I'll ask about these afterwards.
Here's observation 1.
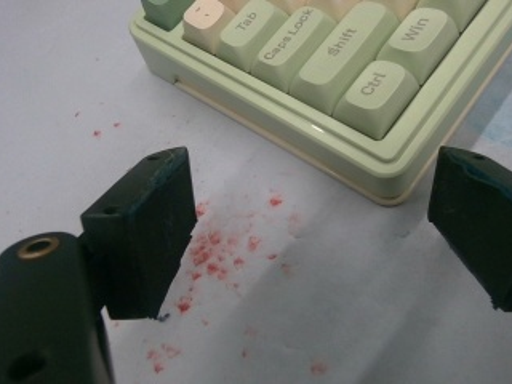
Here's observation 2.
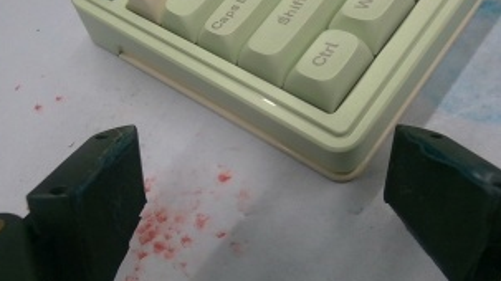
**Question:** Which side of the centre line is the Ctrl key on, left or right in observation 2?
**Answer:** right

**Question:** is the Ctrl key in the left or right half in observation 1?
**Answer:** right

